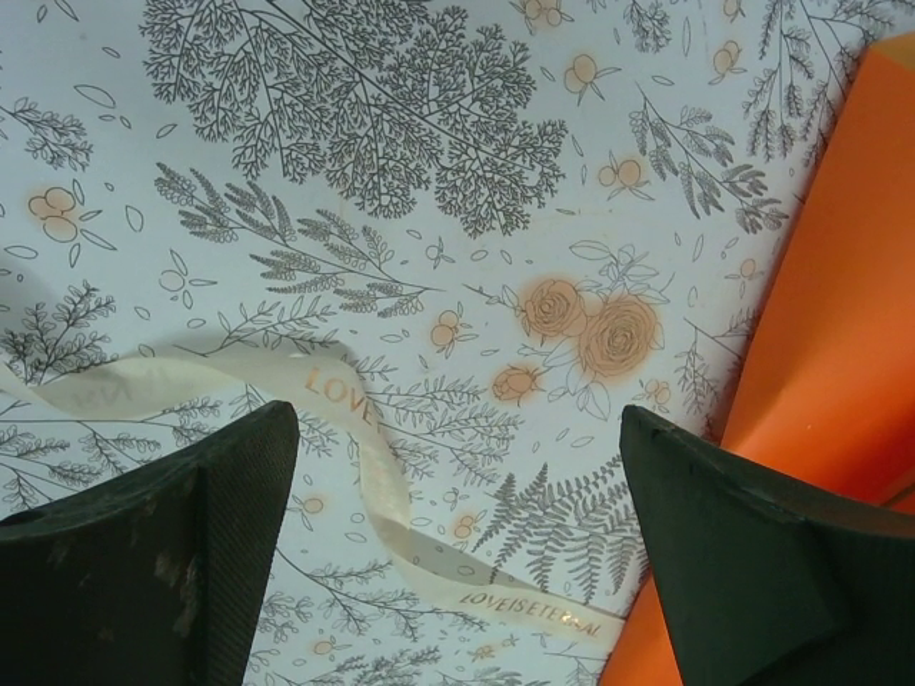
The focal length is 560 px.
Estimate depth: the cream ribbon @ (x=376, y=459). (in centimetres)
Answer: roughly 25.6cm
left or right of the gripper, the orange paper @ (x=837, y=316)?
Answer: right
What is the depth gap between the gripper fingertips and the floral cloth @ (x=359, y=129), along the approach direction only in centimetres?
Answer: roughly 10.9cm
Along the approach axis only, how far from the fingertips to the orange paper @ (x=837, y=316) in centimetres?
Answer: roughly 9.6cm
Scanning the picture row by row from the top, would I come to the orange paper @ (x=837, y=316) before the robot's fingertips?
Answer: yes
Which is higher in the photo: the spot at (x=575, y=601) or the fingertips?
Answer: the fingertips
